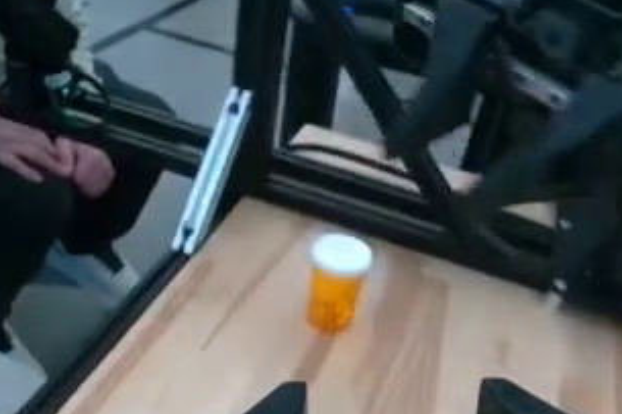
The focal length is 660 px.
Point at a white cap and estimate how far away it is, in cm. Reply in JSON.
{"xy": [343, 253], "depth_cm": 49.5}
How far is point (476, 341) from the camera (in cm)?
54.4
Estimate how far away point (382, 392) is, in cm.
48.6
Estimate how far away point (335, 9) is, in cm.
52.0
